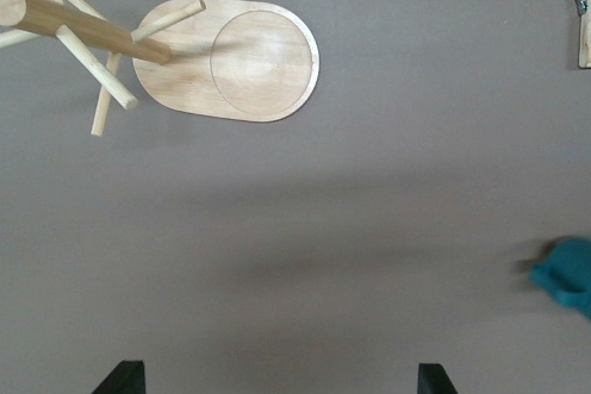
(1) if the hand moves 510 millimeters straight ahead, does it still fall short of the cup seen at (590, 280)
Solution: No.
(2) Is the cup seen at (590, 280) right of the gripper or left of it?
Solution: Right.
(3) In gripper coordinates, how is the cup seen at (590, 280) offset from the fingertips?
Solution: Right by 301 millimeters, down by 53 millimeters and forward by 313 millimeters.
